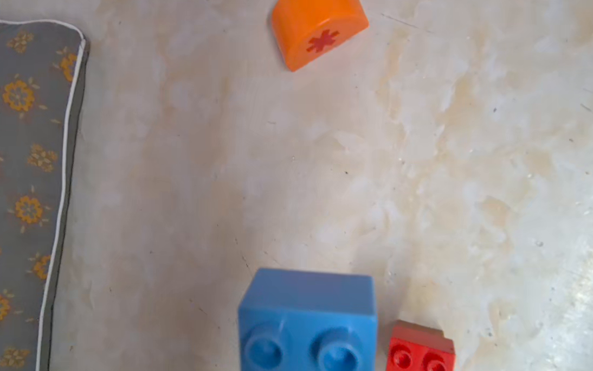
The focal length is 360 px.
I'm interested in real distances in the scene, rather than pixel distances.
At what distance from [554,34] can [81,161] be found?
0.391m

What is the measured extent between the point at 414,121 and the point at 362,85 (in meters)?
0.045

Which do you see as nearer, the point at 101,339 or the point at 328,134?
the point at 328,134

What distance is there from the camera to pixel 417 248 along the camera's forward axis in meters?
0.251

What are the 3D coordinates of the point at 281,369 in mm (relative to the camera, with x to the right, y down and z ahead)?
(-3, 38, 78)

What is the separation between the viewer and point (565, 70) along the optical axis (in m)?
0.225

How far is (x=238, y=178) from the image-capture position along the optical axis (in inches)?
11.76

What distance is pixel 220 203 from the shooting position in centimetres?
30.4

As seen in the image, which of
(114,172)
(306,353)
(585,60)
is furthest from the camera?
(114,172)

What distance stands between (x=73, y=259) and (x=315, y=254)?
0.804 ft

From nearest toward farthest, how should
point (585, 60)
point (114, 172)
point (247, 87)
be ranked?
point (585, 60), point (247, 87), point (114, 172)

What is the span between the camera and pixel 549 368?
22.3 centimetres

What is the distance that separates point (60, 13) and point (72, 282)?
9.52 inches

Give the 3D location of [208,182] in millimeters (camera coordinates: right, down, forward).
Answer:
(-72, -1, 307)

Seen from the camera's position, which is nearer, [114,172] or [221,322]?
[221,322]

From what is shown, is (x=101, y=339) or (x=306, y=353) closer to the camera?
(x=306, y=353)

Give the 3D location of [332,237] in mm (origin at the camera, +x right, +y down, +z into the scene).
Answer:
(27, 37, 271)

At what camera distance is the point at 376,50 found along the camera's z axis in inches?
10.38

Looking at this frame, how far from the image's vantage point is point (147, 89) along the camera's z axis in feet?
1.081

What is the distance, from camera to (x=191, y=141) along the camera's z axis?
314 millimetres

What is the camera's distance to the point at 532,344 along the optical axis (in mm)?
226

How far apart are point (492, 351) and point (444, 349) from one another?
0.083 metres

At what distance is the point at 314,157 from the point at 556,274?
0.174 meters
